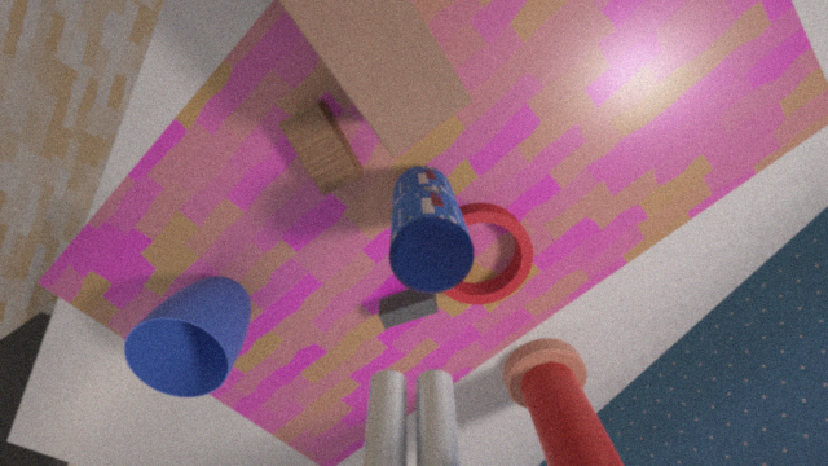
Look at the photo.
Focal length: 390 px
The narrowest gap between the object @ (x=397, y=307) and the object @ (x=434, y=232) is 7 cm.
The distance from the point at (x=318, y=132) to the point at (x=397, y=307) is 18 cm.
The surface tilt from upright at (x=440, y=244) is 90°.
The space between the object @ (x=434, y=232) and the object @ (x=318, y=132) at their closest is 3 cm.
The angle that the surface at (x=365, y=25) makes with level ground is 0°.
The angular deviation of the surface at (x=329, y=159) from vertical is 90°.
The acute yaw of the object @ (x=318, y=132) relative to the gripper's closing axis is 63°.
